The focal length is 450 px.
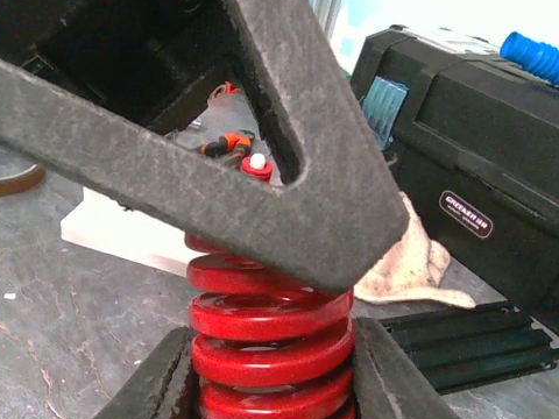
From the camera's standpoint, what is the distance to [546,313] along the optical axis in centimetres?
40.5

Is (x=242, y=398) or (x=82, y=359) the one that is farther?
(x=82, y=359)

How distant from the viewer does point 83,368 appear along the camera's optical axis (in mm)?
281

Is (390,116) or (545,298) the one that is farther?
(390,116)

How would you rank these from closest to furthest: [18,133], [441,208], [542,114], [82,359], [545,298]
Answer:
[18,133], [82,359], [542,114], [545,298], [441,208]

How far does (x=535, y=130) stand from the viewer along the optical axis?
0.38m

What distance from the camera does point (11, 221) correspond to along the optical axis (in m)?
0.37

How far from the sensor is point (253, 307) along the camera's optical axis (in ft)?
0.26

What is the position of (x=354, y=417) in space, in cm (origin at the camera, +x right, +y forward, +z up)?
(1.3, 8.3, -3.7)

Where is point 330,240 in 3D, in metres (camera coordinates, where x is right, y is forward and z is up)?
(0.007, 0.066, -0.004)

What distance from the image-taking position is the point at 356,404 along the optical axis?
8.7 cm

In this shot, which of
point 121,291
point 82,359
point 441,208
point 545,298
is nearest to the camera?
point 82,359

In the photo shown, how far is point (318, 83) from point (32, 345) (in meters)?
0.29

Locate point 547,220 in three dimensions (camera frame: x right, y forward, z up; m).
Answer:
(0.217, 0.374, -0.009)

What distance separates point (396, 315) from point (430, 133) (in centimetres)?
18.4

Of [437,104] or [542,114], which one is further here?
[437,104]

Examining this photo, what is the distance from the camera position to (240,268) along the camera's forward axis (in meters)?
0.08

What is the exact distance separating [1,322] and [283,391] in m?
0.29

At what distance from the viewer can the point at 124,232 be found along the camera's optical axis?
374mm

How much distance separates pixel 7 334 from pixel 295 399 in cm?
28.3

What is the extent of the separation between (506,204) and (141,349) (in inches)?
12.65

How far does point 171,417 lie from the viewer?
0.07 metres

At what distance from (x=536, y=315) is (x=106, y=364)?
0.36 metres
